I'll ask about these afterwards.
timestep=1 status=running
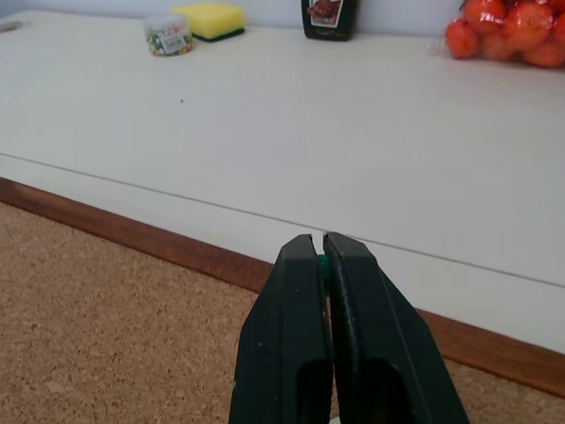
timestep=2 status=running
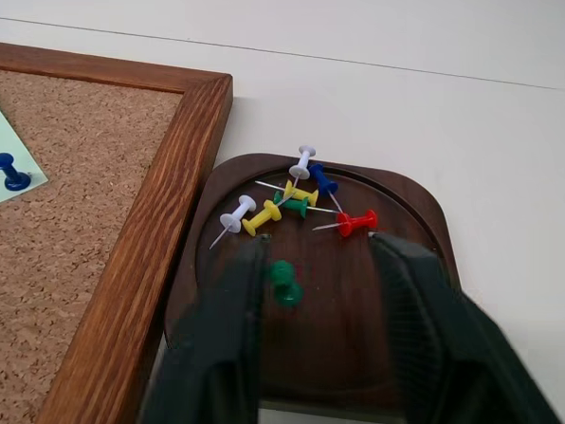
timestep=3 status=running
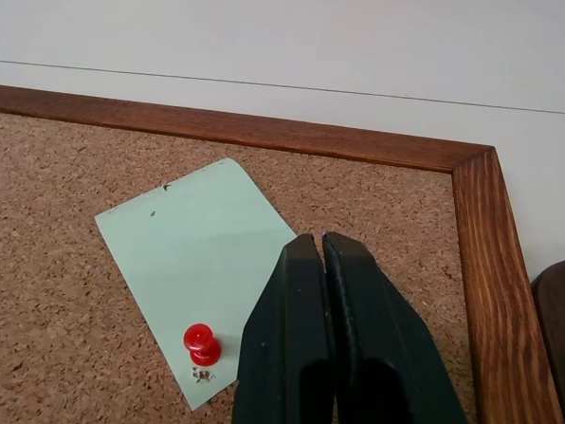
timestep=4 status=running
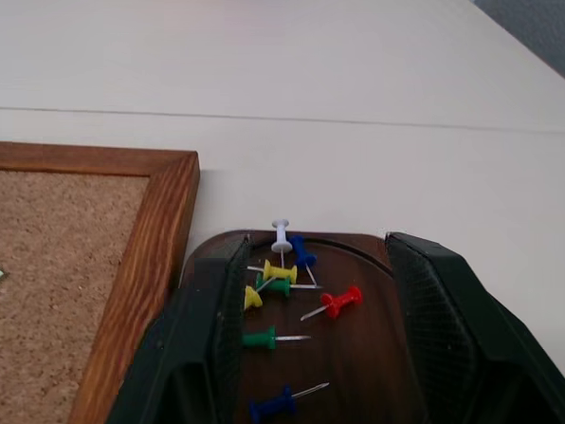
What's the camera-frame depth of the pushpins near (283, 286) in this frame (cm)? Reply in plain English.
The camera is 13.7 cm from the pushpins near (283, 286).

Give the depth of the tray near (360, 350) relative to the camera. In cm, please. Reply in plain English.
Its depth is about 12.6 cm.

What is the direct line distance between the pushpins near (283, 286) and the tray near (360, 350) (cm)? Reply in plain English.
About 3.5 cm, straight-line.

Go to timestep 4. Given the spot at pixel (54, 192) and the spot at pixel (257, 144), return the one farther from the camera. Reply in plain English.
Farther: the spot at pixel (257, 144)

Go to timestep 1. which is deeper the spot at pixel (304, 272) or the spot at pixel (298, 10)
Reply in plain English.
The spot at pixel (298, 10), it's more distant.

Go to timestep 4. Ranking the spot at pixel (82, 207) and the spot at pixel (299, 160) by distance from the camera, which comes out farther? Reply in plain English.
It's the spot at pixel (299, 160).

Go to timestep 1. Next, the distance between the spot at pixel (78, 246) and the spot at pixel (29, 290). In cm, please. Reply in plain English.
That's roughly 3.1 cm.

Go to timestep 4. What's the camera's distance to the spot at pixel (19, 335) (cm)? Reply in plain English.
Roughly 11.4 cm.

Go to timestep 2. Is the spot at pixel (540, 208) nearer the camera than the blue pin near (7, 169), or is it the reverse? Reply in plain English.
The blue pin near (7, 169) is closer.

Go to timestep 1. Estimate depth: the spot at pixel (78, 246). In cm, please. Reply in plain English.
Approximately 20.0 cm.

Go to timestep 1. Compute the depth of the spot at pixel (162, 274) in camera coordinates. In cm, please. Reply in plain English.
Close to 18.3 cm.

